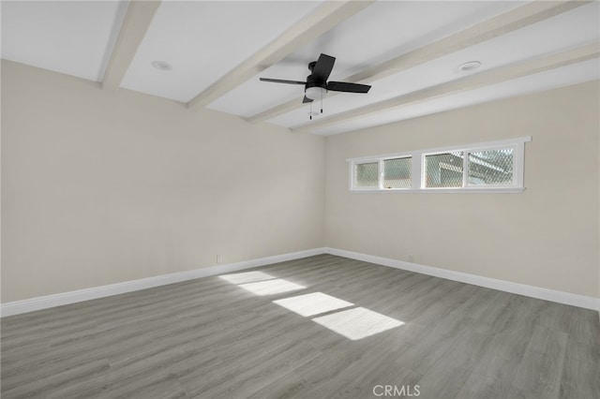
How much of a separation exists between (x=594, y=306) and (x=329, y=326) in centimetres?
317

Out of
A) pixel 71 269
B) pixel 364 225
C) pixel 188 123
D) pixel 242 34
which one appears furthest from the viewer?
pixel 364 225

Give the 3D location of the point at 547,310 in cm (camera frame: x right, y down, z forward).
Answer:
(287, 129, 312)

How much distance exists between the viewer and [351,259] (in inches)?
220

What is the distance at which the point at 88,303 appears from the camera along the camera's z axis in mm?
3203

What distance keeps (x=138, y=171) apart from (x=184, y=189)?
66 centimetres

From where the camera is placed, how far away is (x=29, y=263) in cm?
300

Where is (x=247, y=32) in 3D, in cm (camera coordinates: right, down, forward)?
(-45, -145, 233)

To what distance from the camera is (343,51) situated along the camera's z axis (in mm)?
2613

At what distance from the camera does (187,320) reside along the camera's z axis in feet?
9.19

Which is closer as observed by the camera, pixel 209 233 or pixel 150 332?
pixel 150 332

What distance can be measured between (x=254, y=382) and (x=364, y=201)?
164 inches

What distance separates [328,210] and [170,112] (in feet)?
12.3

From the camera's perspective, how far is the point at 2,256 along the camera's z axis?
285cm

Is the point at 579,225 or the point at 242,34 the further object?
the point at 579,225

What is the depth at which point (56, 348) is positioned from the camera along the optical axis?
2273 mm

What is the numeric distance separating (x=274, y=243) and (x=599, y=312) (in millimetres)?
4543

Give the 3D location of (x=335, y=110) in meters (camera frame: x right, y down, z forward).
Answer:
(0.57, -1.44, 4.38)

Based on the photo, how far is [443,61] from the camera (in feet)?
9.03

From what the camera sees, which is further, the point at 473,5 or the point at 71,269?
the point at 71,269

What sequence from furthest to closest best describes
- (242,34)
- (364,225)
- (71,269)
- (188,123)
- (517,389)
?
(364,225)
(188,123)
(71,269)
(242,34)
(517,389)

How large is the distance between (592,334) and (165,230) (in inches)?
199

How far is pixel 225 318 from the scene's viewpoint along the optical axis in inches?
112
